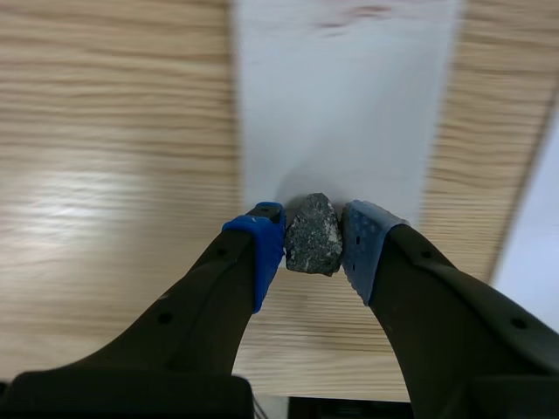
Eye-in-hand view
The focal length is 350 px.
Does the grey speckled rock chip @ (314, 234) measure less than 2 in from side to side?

yes

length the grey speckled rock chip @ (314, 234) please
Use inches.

1.3 in

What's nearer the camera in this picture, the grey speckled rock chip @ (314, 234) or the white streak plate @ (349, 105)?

the white streak plate

